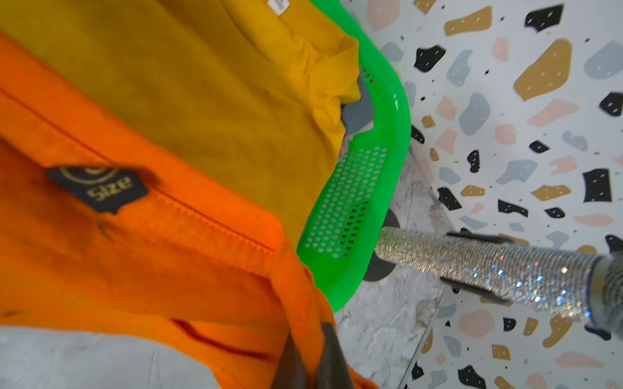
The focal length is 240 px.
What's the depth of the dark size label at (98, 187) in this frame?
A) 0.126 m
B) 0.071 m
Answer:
B)
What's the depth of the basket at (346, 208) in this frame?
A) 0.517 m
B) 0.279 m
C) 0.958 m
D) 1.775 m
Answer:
B)
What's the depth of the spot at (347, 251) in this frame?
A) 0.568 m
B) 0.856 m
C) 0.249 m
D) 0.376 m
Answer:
C)
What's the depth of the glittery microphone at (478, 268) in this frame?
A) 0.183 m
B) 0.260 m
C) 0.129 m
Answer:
A)
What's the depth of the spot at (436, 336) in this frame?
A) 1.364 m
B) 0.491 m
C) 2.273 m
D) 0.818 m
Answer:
B)
